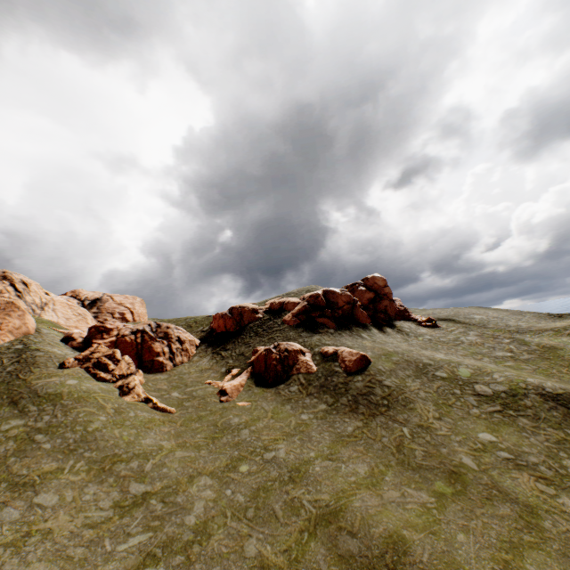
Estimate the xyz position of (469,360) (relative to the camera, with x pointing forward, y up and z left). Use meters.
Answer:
(31.11, -8.21, -20.17)

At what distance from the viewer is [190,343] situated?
37281 millimetres

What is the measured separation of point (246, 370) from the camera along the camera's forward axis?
101ft

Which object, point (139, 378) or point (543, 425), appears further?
point (139, 378)

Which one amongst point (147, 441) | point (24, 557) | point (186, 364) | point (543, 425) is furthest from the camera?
point (186, 364)

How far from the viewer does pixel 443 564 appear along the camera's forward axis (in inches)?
453

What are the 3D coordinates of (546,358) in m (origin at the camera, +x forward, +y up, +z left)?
(31.84, -8.21, -29.21)

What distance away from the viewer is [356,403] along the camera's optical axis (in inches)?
908

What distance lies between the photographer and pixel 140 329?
34.2 m

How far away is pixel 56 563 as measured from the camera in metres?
11.4

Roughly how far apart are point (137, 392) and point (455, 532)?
76.2 feet

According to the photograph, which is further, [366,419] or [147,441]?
[366,419]

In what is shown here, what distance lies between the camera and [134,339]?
109 feet

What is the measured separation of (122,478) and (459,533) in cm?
1713

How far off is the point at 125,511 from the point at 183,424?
25.7ft

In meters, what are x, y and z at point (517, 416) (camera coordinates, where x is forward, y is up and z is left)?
(21.28, -9.81, -17.32)

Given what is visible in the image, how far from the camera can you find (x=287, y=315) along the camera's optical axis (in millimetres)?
38250

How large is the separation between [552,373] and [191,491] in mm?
34437

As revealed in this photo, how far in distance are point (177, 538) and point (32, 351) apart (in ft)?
77.6

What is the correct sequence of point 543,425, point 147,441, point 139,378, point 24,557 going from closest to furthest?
point 24,557 < point 147,441 < point 543,425 < point 139,378

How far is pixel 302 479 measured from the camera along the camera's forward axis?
16219 millimetres

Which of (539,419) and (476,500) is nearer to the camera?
(476,500)

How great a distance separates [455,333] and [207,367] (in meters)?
34.1
